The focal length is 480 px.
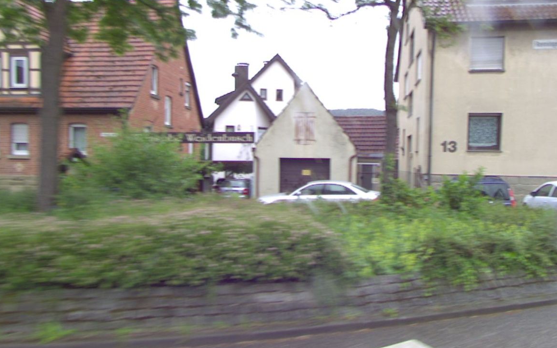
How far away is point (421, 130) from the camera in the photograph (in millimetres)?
19298

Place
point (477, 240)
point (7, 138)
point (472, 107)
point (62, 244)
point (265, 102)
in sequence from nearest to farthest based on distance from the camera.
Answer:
1. point (62, 244)
2. point (477, 240)
3. point (472, 107)
4. point (7, 138)
5. point (265, 102)

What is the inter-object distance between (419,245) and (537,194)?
486 inches

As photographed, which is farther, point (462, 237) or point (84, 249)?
point (462, 237)

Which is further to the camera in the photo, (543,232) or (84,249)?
(543,232)

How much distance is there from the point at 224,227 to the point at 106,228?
108 cm

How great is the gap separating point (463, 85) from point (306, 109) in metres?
5.91

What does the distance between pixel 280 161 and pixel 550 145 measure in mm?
10020

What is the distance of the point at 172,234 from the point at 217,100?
37829 millimetres

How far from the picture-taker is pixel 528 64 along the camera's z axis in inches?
684

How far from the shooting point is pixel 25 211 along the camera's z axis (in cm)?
610

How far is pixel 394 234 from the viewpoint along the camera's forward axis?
5.80 metres

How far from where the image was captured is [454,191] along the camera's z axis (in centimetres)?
792

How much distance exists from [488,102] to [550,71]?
93.4 inches

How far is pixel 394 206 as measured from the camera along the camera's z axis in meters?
8.04

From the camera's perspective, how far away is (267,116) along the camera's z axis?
122 ft

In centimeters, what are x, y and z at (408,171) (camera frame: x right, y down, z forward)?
(650, -11, 2375)

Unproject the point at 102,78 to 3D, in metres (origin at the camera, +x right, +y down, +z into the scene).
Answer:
(-7.67, -4.02, 20.94)

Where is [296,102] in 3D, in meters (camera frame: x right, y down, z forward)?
(0.71, -2.71, 18.78)

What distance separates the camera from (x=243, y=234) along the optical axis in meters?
4.67

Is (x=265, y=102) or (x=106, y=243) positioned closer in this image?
(x=106, y=243)

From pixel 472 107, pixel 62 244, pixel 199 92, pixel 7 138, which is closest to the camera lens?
pixel 62 244

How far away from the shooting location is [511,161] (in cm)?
1755
